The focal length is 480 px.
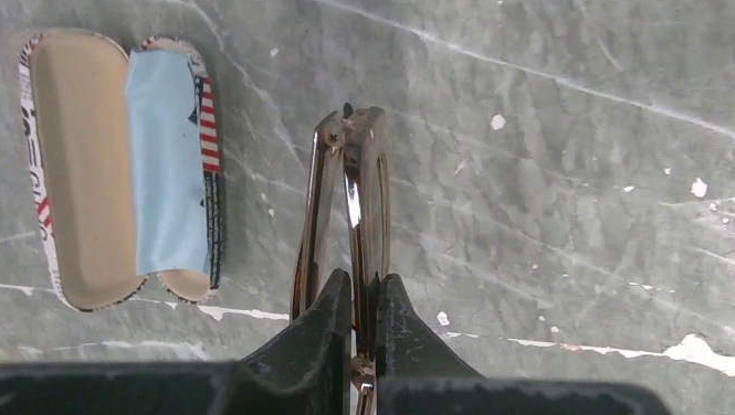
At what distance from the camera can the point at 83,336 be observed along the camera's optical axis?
0.396m

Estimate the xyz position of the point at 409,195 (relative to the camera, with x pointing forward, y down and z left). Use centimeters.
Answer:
(26.1, -0.6, -2.3)

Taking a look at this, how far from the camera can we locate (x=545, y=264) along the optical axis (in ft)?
0.786

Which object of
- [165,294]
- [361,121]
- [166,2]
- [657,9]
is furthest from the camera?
[165,294]

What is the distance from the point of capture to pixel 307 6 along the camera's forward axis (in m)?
0.261

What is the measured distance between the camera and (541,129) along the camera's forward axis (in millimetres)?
227

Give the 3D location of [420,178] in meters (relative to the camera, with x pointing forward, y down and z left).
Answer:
(0.256, -0.016, -0.029)

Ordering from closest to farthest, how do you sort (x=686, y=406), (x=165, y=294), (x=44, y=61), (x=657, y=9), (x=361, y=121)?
(x=361, y=121) < (x=657, y=9) < (x=686, y=406) < (x=44, y=61) < (x=165, y=294)

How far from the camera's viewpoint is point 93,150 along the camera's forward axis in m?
0.279

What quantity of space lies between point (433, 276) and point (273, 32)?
0.535ft

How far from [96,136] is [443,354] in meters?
0.267

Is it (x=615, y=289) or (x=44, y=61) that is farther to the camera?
(x=44, y=61)

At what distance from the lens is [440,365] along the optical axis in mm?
76

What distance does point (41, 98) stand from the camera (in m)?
0.252

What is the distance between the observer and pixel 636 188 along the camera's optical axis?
216 millimetres

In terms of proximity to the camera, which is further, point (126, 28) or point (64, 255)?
point (126, 28)

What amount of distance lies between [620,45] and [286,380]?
0.686ft

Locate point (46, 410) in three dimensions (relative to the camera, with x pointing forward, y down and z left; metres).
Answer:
(0.033, 0.014, 0.022)

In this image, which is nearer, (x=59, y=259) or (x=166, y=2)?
(x=59, y=259)

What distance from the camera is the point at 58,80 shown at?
25.8 centimetres

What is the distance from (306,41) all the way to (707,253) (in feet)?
0.744

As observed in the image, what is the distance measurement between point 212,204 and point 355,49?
121mm

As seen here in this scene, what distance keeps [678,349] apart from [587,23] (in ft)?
0.531
